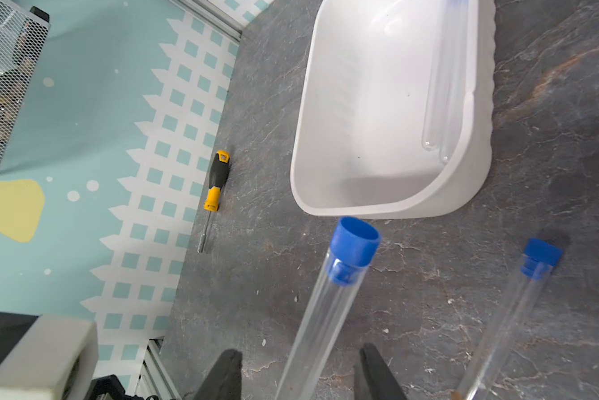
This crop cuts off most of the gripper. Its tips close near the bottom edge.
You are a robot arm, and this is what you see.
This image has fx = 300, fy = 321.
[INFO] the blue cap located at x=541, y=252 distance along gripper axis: 0.08 metres
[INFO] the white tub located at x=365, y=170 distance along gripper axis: 0.22 metres
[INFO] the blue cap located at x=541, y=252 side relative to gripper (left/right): right
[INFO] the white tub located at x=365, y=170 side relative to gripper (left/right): right
